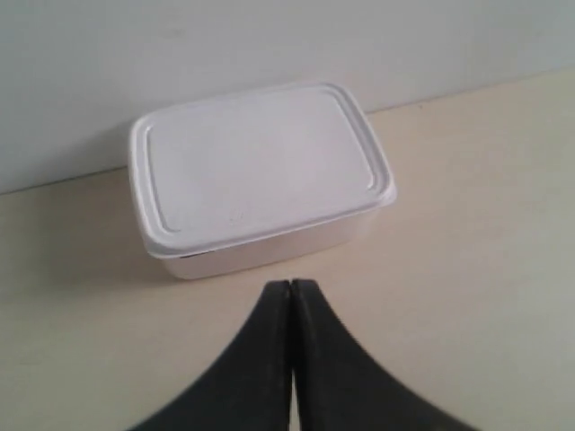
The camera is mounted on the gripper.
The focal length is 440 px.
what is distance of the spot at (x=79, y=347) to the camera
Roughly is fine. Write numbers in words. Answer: thirty-one centimetres
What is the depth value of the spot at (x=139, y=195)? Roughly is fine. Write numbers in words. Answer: thirty-one centimetres
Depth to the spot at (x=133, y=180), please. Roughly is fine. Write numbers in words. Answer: thirty-one centimetres
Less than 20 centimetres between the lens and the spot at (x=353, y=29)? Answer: no
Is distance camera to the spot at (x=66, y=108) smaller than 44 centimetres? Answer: yes
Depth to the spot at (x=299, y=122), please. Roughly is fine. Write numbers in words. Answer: thirty-five centimetres
